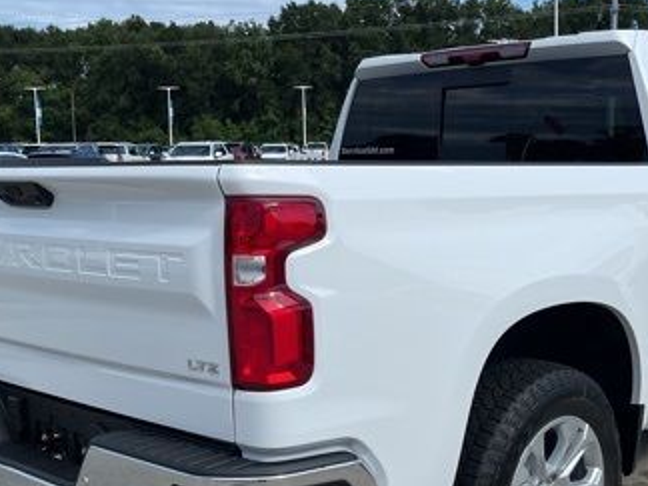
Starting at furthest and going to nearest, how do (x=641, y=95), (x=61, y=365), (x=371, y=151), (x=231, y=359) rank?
(x=371, y=151) > (x=641, y=95) > (x=61, y=365) > (x=231, y=359)

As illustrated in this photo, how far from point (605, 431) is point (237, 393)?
1489 millimetres

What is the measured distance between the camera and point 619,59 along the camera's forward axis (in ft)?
13.0

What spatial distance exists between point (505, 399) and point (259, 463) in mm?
890

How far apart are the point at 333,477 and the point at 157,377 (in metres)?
0.59

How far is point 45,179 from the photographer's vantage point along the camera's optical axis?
10.0 feet

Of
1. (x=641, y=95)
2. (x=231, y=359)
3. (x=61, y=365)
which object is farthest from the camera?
(x=641, y=95)

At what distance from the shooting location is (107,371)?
293 cm

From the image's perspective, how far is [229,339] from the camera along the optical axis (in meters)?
2.49

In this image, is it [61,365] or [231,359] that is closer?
[231,359]

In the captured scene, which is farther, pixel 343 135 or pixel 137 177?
pixel 343 135

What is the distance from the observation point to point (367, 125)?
5030mm

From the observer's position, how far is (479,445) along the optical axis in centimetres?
292

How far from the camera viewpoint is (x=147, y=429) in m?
2.82

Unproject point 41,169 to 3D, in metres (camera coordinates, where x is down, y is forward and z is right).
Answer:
(-0.22, 3.15, -0.86)

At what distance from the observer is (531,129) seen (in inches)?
169

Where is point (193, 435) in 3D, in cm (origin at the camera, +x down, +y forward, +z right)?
(52, 266, -35)

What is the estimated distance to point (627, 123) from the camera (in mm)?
3939

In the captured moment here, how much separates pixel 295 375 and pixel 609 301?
1343 millimetres

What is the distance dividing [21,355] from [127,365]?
24.8 inches

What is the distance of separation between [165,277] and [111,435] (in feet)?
1.59

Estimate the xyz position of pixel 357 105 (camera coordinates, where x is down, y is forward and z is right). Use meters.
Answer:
(-0.69, 5.11, 0.17)

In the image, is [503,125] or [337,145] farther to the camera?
[337,145]
